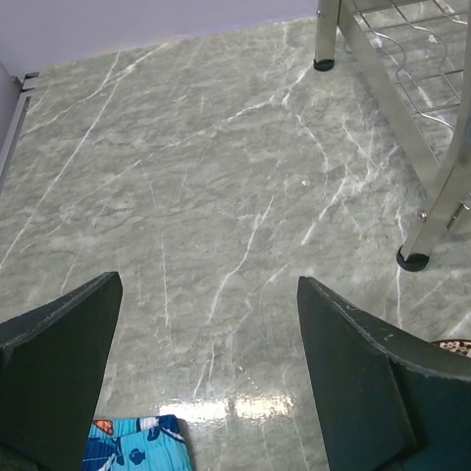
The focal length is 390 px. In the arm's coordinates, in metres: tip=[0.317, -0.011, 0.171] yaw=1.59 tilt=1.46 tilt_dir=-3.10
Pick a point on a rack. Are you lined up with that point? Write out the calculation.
Rack: pixel (450, 66)
Spot straight below the gripper: (248, 380)
Offset right in the image ≈ 0.228 m
Offset up in the image ≈ 0.320 m
Image right, in the arm's axes = (cos(yaw), sin(yaw)) = (cos(1.59), sin(1.59)) = (-0.019, 1.000)
Image up, in the arm's axes = (-sin(yaw), cos(yaw)) = (-1.000, -0.019)
Move = offset right * image right + offset up * image up = 0.228 * (-0.019, 1.000) + 0.320 * (-1.000, -0.019) = (-0.324, 0.222) m
Target = tip + move = (0.317, -0.011) + (-0.324, 0.222) = (-0.007, 0.211) m
Length of the move = sqrt((-0.324)^2 + 0.222^2) = 0.393 m
Lined up (within 0.02 m)? 0.393 >= 0.02, so no
